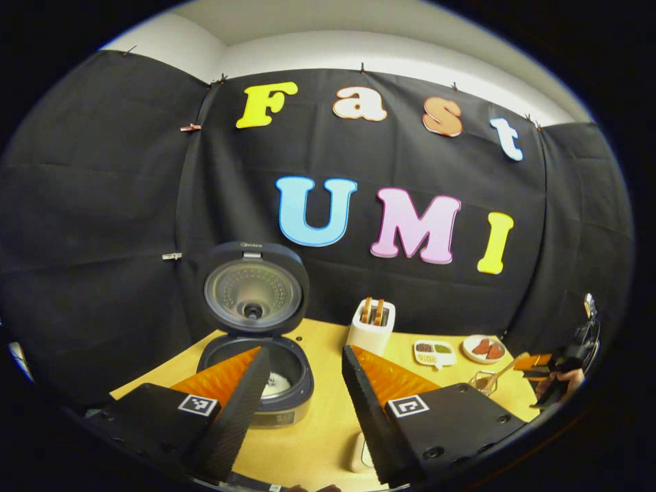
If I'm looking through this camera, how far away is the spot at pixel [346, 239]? Approximately 34.6in
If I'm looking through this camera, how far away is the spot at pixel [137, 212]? Approximately 25.2in
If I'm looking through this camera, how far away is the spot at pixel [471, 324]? Approximately 32.9in
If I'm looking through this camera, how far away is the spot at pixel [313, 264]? Approximately 35.9in
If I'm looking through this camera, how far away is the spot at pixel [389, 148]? Approximately 31.6in
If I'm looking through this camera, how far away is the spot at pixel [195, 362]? Approximately 18.2in
